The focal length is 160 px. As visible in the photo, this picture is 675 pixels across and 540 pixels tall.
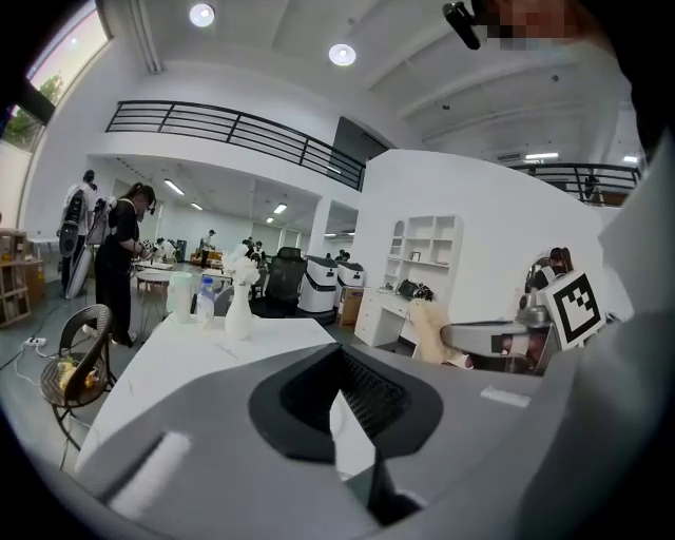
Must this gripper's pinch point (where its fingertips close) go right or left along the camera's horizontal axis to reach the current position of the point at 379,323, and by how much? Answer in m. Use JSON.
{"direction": "right", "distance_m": 0.565}

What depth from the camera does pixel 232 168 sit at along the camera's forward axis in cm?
228.8

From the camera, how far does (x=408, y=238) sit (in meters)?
2.284

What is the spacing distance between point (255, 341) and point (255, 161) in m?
3.211

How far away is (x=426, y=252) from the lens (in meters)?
2.159

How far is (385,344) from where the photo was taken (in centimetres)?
220.8

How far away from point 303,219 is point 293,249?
10.360ft

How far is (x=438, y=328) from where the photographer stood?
0.175 metres

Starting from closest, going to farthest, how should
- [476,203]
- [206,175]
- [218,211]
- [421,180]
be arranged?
1. [476,203]
2. [421,180]
3. [206,175]
4. [218,211]

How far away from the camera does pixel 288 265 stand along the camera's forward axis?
2.038 meters

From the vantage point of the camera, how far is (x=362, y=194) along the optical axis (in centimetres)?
369.3

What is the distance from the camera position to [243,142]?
7.673 feet

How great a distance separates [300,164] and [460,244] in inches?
130.52

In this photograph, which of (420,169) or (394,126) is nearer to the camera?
(420,169)

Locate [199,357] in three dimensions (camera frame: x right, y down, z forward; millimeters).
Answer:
(-411, 272, 350)

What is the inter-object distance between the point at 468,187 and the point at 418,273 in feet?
4.742

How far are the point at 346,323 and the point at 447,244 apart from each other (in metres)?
1.981

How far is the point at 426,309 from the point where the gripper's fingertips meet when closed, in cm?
13.2

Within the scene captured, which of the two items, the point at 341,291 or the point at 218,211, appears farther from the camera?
the point at 218,211

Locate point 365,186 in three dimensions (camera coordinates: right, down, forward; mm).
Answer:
(701, -1981, 3627)

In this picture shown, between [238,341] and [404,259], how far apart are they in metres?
2.284

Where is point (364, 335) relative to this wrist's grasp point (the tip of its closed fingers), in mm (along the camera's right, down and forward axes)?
(396, 966, 2097)

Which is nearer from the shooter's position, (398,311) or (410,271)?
(398,311)

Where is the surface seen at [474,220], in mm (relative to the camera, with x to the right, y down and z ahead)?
(1761, -588, 1627)

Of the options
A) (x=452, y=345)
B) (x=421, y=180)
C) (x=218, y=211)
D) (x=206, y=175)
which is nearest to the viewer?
(x=452, y=345)

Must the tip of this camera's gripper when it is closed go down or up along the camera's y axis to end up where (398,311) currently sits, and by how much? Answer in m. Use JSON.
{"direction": "down", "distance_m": 0.489}

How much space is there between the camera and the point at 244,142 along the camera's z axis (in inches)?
92.41
